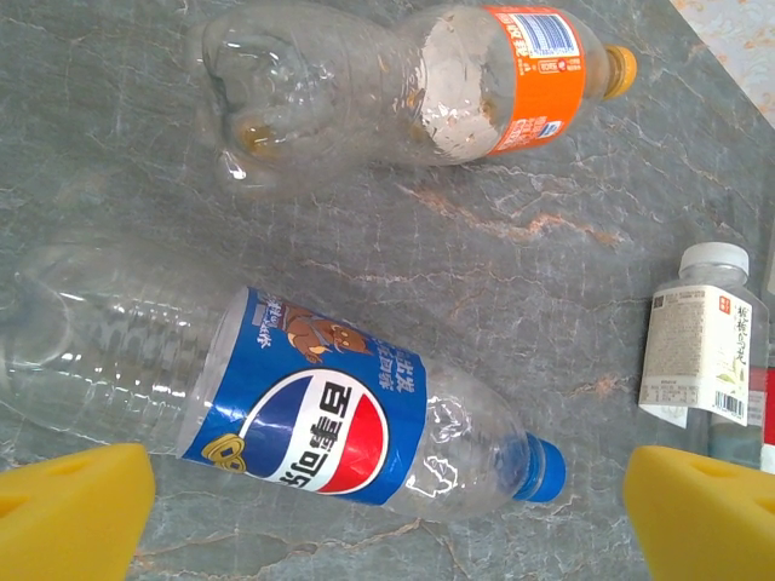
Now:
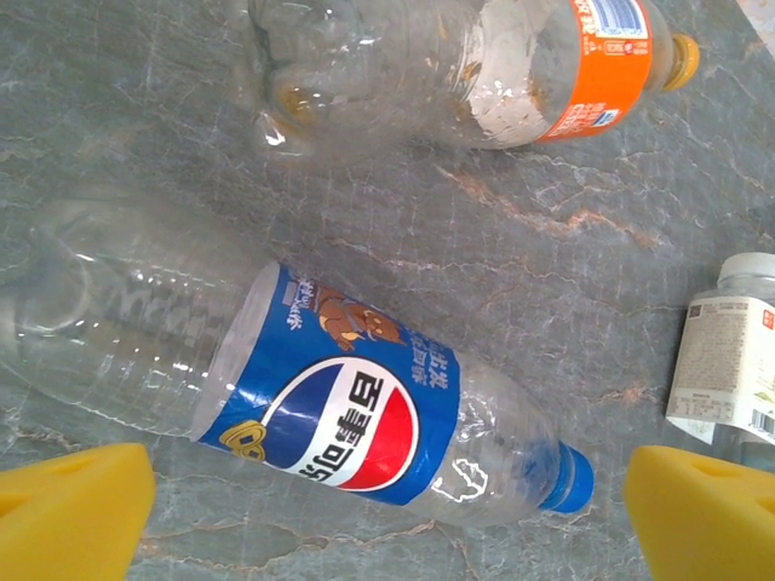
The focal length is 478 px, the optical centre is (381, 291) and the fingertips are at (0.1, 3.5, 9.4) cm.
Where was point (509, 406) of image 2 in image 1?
[481, 405]
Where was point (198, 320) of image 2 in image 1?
[173, 345]
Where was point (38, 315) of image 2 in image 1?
[26, 351]
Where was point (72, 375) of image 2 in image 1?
[60, 405]
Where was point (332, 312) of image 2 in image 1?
[300, 329]
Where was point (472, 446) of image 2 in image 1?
[446, 444]
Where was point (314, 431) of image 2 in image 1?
[289, 440]
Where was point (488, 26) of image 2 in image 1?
[428, 56]
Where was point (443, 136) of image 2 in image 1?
[399, 157]
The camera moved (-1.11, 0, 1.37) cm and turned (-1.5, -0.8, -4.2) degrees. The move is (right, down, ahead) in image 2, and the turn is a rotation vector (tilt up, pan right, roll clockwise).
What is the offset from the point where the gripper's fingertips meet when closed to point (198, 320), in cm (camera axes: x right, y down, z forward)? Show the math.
In image 1: (173, 345)
Lens distortion: small
With the camera's turn undone = (173, 345) rotated by (1.5, 0.8, 4.2) degrees = (178, 317)
Disparity in x = 178 - 198 = -20 px
Pixels from centre = 178 - 381 = -203 px
Depth = (focal length × move right - pixels from centre × move ahead) / disparity = (478 × (-1.11) - (-203) × 1.37) / (-20) = (-530.58 - (-278.11)) / (-20) = -252.47 / (-20) = 12.6 cm
Right of the camera = (x - centre x) × depth / focal length = (198 - 381) × 12.6 / 478 = -4.8 cm
Down from the camera = (y - centre y) × depth / focal length = (320 - 291) × 12.6 / 478 = 0.8 cm
From the fingertips = (right, down, depth) - fingertips = (-4.8, 0.8, 12.6) - (0.1, 3.5, 9.4) = (-4.9, -2.7, 3.2) cm
Would the fingertips close on that exact spot? no
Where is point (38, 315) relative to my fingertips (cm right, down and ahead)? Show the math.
In image 1: (26, 351)
Lens distortion: small
With the camera's turn undone = (26, 351) rotated by (1.5, 0.8, 4.2) degrees = (34, 312)
Disparity in x = 34 - 38 = -4 px, too small to triangulate
Estimated depth ≈ 11.7 cm
Right of the camera = (x - centre x) × depth / focal length = (38 - 381) × 11.7 / 478 = -8.4 cm
Down from the camera = (y - centre y) × depth / focal length = (315 - 291) × 11.7 / 478 = 0.6 cm
From the fingertips = (right, down, depth) - fingertips = (-8.4, 0.6, 11.7) - (0.1, 3.5, 9.4) = (-8.5, -2.9, 2.3) cm
Would the fingertips close on that exact spot? no
